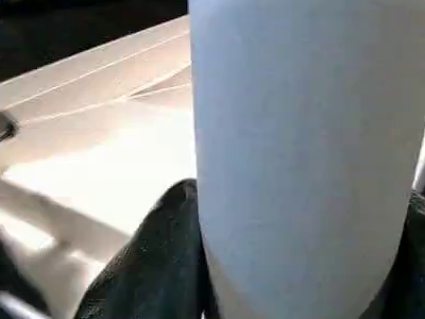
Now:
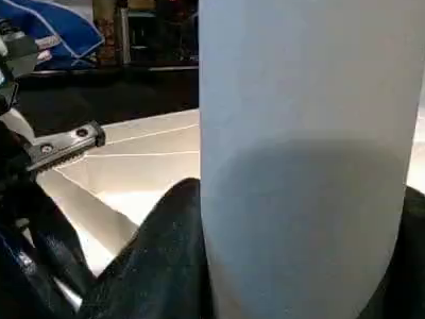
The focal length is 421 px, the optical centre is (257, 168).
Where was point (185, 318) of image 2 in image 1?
on the gripper
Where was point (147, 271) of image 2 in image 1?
on the gripper
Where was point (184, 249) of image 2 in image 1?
on the gripper
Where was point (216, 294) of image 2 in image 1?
on the gripper
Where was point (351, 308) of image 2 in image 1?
on the gripper
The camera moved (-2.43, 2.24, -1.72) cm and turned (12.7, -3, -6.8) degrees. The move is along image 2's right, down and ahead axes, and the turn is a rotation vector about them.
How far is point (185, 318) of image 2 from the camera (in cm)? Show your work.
Same point in image 1: it moves with the camera, so can't triangulate
Depth by eye ≈ 5.5 cm
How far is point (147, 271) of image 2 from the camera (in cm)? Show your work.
Same point in image 1: it moves with the camera, so can't triangulate
Depth by eye ≈ 5.6 cm
